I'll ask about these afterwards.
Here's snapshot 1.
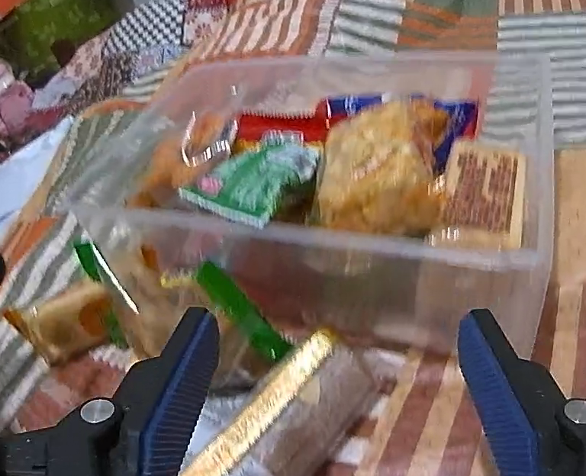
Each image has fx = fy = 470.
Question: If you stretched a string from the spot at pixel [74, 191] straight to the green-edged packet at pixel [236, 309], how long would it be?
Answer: 5.4 inches.

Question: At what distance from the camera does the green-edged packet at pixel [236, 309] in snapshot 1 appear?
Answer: 7.6 inches.

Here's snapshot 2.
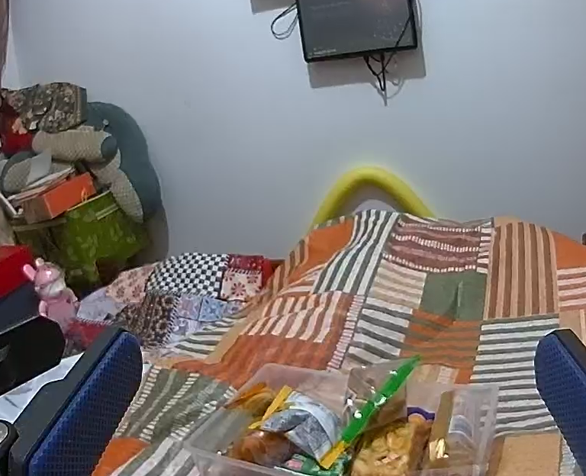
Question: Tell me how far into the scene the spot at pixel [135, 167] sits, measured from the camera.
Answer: 72.4 inches.

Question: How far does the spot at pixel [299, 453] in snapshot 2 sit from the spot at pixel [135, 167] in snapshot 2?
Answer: 65.9 inches.

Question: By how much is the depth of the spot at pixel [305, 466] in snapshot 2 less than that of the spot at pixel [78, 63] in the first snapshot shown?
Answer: 29.4 inches.

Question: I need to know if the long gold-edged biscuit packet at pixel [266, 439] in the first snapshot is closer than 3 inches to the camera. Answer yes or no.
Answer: No.

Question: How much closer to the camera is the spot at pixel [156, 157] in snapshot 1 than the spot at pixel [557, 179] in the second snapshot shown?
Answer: 48.8 inches.

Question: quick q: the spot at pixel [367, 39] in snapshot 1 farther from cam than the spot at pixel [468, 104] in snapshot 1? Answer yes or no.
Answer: Yes.

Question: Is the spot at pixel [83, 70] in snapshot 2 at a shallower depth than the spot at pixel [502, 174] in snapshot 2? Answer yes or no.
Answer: No.

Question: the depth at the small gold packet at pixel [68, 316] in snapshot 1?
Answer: 9.4 inches.

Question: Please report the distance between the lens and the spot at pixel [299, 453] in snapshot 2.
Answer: 14.5 inches.

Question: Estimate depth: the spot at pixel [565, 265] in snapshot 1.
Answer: 8.0 inches.

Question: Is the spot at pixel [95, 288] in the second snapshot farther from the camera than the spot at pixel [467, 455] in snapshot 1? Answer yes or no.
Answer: Yes.

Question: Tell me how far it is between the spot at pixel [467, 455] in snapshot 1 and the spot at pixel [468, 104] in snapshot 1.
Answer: 7.6 inches.

